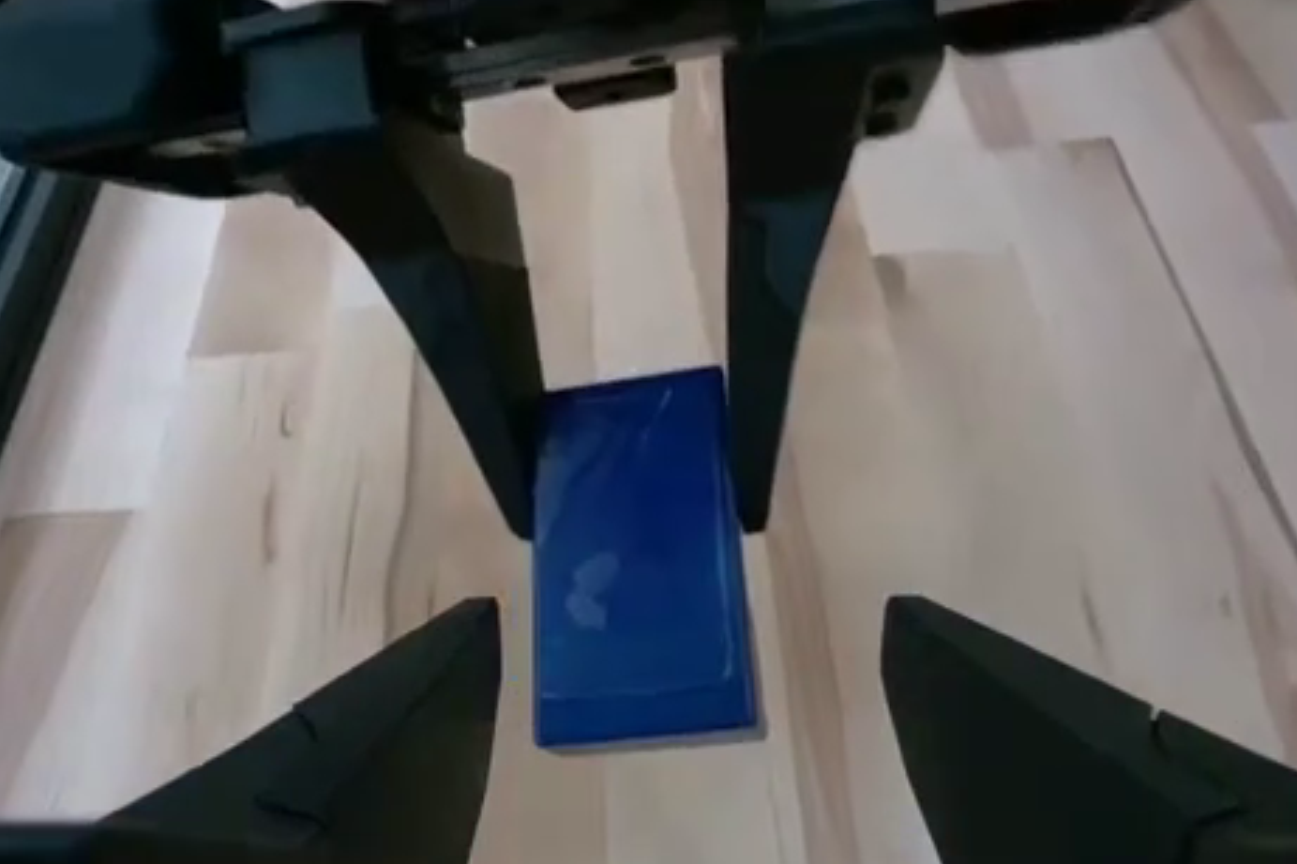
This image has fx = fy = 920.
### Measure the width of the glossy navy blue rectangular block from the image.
1.3 in

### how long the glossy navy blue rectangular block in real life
2.4 in

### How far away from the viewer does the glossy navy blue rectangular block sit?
5.5 in

